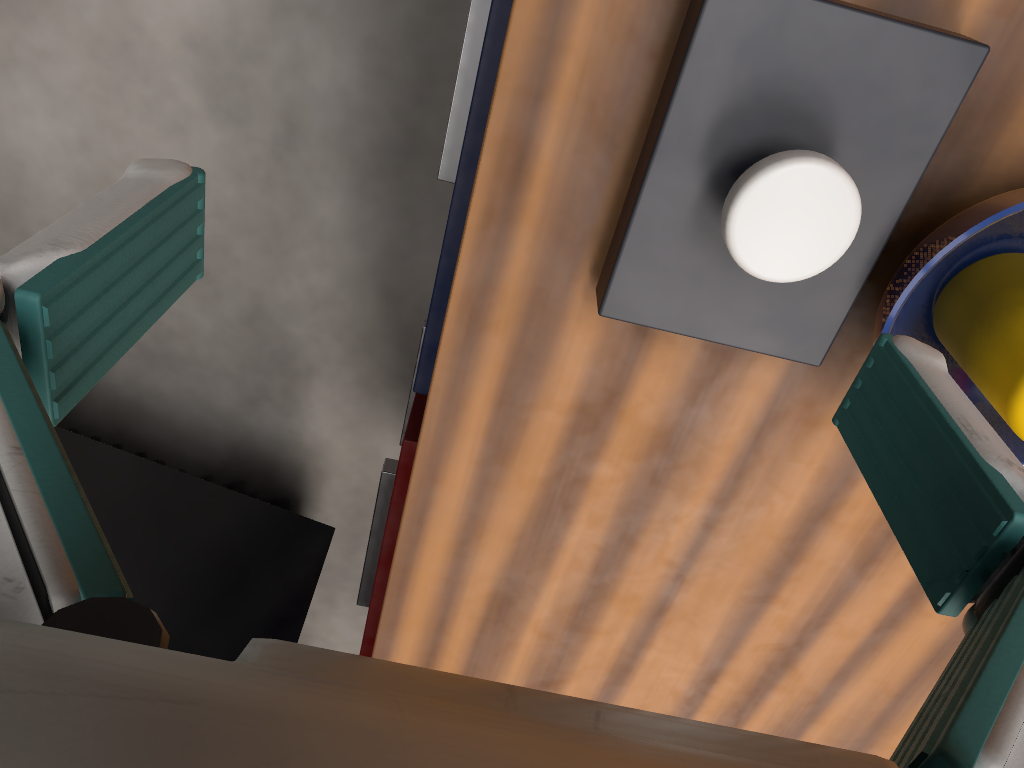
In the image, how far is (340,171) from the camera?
127.1cm

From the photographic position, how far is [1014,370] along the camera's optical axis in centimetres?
33.8

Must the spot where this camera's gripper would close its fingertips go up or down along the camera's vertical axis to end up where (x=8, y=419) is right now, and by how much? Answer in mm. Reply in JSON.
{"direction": "down", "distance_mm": 22}

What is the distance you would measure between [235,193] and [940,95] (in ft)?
3.848

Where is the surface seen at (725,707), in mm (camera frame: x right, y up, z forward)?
(166, -251, 613)

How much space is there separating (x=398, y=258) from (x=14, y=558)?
1.299 metres

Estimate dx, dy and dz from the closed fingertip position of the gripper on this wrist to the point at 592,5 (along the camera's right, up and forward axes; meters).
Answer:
(0.029, 0.148, 0.176)

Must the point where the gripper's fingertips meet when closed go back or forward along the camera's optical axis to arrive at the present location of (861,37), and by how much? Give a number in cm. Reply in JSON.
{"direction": "forward", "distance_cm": 15.0}

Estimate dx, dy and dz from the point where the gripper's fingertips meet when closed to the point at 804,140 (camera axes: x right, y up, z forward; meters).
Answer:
(0.122, 0.088, 0.174)

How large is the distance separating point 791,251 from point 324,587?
1654mm

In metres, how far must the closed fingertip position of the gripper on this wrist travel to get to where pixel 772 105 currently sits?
0.221

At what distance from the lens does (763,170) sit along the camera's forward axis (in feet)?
1.051

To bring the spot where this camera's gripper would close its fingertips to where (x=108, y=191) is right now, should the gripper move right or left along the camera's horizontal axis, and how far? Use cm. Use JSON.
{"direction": "left", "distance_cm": 7.8}

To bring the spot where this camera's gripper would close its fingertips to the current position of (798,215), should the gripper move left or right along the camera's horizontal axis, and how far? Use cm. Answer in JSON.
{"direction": "right", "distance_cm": 11.3}

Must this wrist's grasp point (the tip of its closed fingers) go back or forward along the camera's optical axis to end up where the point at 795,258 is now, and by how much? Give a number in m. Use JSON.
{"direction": "forward", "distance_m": 0.167}

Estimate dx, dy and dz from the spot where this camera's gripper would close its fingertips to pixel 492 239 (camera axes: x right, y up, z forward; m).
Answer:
(-0.016, 0.057, 0.238)

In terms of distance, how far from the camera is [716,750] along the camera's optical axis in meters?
0.060

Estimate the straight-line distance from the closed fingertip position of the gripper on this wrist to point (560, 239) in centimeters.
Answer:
24.3

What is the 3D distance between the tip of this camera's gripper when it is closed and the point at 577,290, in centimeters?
25.5

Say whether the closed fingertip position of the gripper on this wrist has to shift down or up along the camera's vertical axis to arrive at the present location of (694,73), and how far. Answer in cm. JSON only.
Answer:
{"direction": "up", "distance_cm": 11.3}
